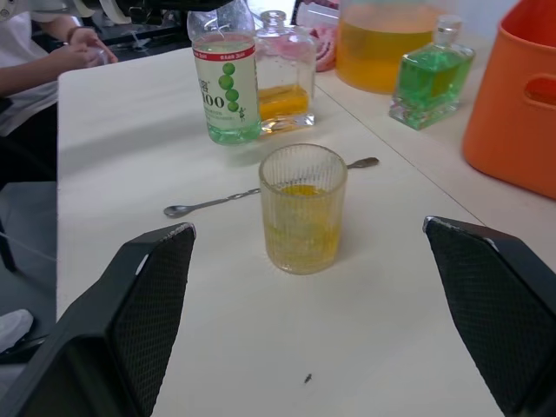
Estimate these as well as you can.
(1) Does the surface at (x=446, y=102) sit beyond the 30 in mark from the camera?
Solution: no
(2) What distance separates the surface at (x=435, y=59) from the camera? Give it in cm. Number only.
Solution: 42.7
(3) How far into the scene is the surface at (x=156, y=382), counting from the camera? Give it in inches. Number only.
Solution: 2.9
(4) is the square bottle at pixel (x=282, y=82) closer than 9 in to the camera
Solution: no
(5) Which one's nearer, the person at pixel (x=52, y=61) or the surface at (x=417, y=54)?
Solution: surface at (x=417, y=54)
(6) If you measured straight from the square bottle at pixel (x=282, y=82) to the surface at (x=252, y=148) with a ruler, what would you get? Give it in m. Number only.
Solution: 0.090
